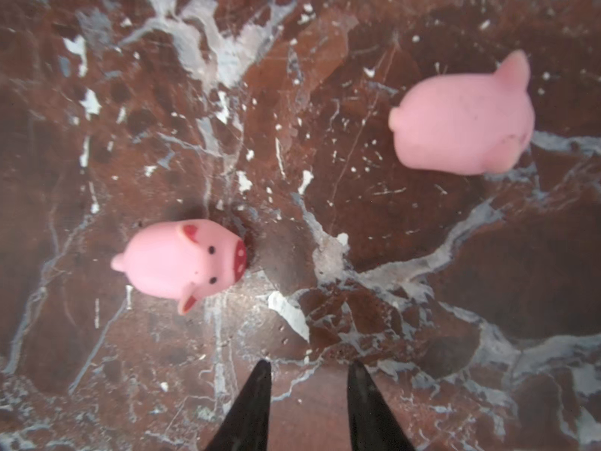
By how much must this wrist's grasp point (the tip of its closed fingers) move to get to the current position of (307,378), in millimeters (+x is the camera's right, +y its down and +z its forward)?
(2, 19, 29)

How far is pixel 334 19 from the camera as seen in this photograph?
105 millimetres

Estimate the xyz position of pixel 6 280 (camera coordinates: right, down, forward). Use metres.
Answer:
(-0.161, 0.028, 0.142)

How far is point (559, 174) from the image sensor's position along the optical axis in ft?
0.324

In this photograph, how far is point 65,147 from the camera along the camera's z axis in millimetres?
129

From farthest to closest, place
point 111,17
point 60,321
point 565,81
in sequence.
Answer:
point 60,321 > point 111,17 > point 565,81

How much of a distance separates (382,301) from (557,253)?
0.241 ft

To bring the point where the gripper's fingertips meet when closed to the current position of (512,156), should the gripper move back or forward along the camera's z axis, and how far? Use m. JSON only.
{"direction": "back", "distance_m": 0.019}

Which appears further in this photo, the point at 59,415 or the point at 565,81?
the point at 59,415

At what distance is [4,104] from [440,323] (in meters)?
0.233

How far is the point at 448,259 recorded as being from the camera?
10.8cm

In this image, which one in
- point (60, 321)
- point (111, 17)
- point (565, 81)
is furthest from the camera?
point (60, 321)

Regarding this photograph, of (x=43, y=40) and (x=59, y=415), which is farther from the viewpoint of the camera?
(x=59, y=415)

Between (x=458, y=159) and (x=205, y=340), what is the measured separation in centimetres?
13.3

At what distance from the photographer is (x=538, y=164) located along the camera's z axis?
100 millimetres

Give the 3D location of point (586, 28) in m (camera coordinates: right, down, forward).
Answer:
(0.107, -0.069, 0.093)

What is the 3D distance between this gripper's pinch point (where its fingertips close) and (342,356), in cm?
3.3

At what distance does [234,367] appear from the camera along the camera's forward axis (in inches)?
5.05

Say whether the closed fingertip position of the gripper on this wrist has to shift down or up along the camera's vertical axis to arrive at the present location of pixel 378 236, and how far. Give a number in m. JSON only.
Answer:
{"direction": "up", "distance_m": 0.046}

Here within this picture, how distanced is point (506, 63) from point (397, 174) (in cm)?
4.6

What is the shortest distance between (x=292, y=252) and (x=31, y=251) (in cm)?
14.1

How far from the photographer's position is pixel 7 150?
13.3cm

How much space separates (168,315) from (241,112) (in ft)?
0.329

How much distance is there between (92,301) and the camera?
0.136 m

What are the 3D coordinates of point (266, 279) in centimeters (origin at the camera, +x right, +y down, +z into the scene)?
(-1.6, 2.4, 12.1)

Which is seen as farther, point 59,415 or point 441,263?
point 59,415

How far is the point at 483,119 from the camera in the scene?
0.257 ft
